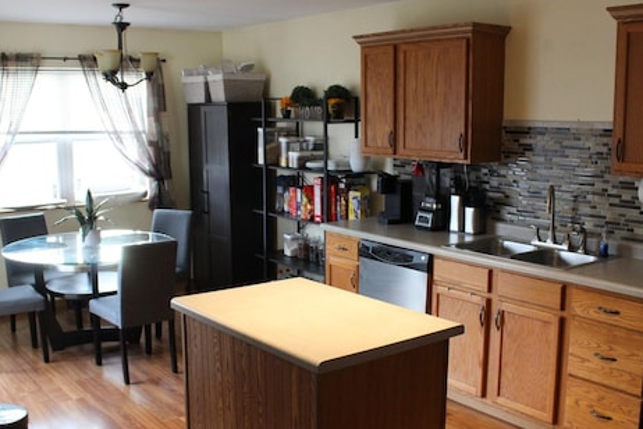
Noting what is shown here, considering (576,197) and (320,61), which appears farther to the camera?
(320,61)

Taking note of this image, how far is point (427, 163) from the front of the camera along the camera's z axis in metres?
4.89

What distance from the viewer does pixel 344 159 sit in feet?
18.2

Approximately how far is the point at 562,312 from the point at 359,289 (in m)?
1.48

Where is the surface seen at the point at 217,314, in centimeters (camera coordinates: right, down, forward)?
(-40, 38, 284)

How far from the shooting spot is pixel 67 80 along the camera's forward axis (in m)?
6.21

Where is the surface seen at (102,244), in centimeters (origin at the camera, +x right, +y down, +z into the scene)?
(-156, 21, 520)

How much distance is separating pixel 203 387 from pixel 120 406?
1.51 meters

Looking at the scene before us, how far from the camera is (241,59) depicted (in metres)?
6.78

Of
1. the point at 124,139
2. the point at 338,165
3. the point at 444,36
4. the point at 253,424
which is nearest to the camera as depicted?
the point at 253,424

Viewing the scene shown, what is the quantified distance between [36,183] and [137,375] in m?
2.29

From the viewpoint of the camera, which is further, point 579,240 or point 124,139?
point 124,139

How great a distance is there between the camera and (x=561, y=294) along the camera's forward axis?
3643 mm

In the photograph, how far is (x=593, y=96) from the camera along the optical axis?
4.00 m

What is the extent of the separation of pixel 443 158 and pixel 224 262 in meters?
2.65

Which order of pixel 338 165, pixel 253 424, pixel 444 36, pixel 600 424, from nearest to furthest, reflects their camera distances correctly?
pixel 253 424 < pixel 600 424 < pixel 444 36 < pixel 338 165

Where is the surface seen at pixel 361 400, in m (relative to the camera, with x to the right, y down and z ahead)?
(0.13, 0.63, 2.48)

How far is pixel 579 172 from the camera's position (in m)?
4.11

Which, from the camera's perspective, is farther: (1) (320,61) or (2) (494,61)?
(1) (320,61)

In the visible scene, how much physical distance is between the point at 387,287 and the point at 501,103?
1.31 metres

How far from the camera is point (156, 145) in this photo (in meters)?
6.63

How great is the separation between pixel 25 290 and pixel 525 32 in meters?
3.71

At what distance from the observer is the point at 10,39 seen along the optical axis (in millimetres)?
5933
